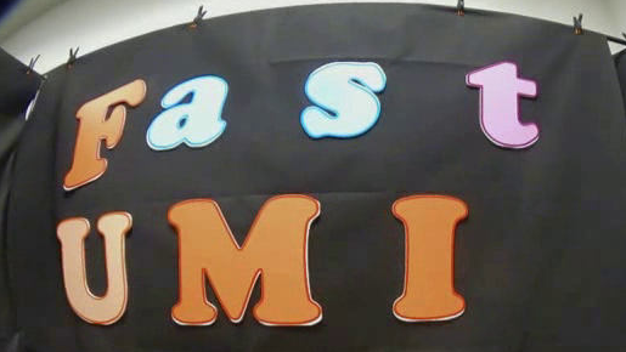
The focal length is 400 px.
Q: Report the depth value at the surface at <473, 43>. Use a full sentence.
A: The surface at <473, 43> is at a depth of 37.1 in.
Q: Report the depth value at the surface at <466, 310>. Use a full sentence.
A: The surface at <466, 310> is at a depth of 28.1 in.
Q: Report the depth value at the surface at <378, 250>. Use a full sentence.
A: The surface at <378, 250> is at a depth of 31.2 in.
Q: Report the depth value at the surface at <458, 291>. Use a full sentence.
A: The surface at <458, 291> is at a depth of 28.7 in.
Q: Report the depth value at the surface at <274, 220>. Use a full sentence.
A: The surface at <274, 220> is at a depth of 33.7 in.
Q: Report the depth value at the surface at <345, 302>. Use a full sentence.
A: The surface at <345, 302> is at a depth of 30.5 in.
